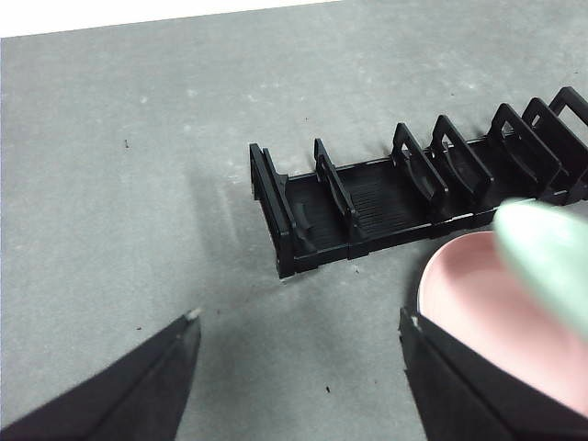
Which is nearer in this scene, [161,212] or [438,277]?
[438,277]

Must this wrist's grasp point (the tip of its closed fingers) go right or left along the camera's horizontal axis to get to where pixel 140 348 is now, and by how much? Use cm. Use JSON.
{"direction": "left", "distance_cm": 3.8}

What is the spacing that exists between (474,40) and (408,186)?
1.199 ft

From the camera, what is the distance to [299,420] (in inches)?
13.73

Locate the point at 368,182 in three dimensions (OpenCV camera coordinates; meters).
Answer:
(0.080, -0.046, 0.493)

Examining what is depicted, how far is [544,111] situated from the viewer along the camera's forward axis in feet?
1.601

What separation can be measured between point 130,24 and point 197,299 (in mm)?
509

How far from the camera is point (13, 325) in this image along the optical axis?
1.258 ft

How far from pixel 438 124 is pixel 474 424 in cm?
45.4

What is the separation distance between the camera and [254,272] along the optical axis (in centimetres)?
42.6

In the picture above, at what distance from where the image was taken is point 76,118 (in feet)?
1.790

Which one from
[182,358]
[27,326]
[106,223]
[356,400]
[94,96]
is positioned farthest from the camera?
[94,96]

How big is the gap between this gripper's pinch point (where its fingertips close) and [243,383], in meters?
0.269

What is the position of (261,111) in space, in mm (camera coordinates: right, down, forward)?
(-54, -150, 570)

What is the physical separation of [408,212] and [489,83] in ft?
0.988

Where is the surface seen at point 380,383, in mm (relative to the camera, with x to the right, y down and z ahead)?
(70, 143, 369)

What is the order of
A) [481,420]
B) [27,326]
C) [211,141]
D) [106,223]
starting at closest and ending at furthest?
[481,420]
[27,326]
[106,223]
[211,141]

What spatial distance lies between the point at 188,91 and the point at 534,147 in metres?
0.444

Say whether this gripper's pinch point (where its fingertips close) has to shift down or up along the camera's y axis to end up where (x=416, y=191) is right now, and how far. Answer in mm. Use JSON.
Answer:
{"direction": "up", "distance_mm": 63}

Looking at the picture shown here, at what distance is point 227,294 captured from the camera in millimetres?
411

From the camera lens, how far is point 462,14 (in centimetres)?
74.0

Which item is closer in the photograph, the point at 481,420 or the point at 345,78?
the point at 481,420

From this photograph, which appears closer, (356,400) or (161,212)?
(356,400)

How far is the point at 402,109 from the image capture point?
1.921 ft

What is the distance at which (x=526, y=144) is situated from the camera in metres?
0.475

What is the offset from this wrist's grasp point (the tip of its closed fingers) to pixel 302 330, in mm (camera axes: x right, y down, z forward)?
(1, 73, 270)
